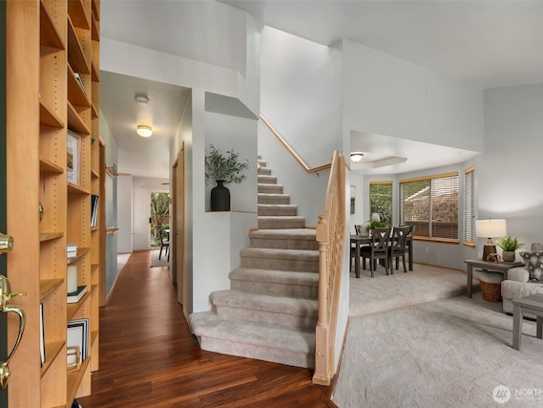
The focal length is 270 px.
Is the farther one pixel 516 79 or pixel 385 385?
pixel 516 79

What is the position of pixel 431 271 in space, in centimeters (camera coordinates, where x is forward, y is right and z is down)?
(550, 324, 137)

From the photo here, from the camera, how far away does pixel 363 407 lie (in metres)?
1.89

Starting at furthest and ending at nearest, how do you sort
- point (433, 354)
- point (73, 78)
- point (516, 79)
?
point (516, 79)
point (433, 354)
point (73, 78)

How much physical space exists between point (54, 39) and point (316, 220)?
129 inches

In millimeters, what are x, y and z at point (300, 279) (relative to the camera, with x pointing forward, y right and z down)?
(2739, 288, 754)

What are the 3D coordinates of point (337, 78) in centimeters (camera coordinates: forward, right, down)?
(352, 85, -161)

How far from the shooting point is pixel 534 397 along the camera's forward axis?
1998 mm

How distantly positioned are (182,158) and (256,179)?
1041 millimetres

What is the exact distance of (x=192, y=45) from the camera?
285cm

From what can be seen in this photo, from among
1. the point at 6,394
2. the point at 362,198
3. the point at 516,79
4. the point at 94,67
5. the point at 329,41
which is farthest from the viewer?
the point at 362,198

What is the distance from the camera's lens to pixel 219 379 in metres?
2.07

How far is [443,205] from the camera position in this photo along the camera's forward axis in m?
6.33

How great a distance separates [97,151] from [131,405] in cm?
184

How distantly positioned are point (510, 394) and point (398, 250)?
11.1ft

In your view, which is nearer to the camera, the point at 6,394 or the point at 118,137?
the point at 6,394

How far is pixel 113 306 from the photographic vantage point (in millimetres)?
3713

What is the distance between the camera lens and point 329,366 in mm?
2053

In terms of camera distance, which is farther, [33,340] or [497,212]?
[497,212]

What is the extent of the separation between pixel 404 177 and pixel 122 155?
22.8 ft

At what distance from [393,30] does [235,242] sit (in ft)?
10.3

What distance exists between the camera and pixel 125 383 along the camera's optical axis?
6.65ft

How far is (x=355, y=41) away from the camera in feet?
11.5
